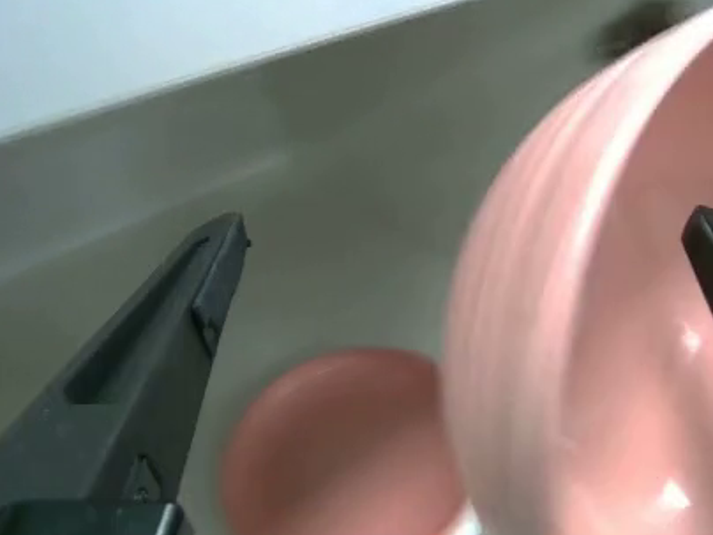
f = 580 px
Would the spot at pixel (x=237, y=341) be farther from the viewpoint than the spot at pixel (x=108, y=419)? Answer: Yes.
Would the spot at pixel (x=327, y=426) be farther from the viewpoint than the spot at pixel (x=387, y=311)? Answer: No.
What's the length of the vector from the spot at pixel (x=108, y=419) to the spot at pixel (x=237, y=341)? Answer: Roughly 16.6 inches.
